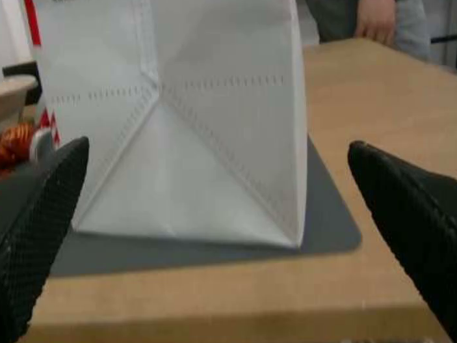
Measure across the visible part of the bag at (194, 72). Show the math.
Actual size ≈ 19.6 cm
Edge pixels: (40, 72), (303, 72)
Apparent size = 303 − 40 = 263 px
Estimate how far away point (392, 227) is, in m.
0.095
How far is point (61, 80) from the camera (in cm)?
24.5
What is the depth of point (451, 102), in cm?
37.1
